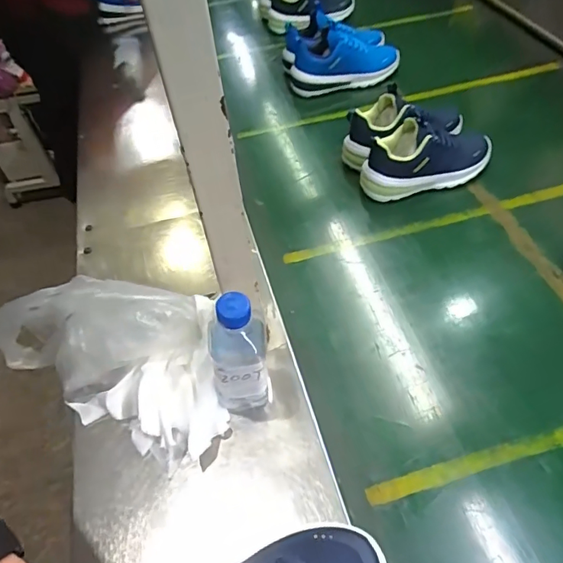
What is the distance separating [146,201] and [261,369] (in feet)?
1.406

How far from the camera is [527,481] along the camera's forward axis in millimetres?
490

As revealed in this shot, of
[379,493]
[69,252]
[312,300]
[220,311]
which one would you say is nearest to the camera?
[220,311]

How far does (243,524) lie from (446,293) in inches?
15.09

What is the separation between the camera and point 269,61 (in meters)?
1.137

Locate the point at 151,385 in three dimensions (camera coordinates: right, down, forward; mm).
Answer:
(-146, 117, 531)

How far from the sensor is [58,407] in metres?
1.315

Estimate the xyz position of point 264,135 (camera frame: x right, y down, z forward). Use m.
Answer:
(-0.032, -0.275, 0.889)

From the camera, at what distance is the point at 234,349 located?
518 mm

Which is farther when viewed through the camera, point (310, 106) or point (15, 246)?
point (15, 246)

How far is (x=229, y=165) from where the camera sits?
15.57 inches

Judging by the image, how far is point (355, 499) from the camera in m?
0.491

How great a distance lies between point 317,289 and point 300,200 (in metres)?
0.208

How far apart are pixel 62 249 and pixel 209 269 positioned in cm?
91.6

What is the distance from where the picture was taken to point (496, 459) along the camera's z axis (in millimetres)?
508

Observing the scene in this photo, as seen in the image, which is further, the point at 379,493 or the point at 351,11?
the point at 351,11

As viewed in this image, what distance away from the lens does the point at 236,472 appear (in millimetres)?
497

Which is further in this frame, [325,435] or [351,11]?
[351,11]

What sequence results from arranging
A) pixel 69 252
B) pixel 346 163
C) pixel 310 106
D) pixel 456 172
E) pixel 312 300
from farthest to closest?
pixel 69 252, pixel 310 106, pixel 346 163, pixel 456 172, pixel 312 300

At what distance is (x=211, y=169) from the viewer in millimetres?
395

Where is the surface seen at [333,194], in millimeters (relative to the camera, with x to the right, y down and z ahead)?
(89, -148, 802)

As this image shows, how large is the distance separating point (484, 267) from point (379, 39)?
0.626 metres

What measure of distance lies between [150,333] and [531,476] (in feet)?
1.424
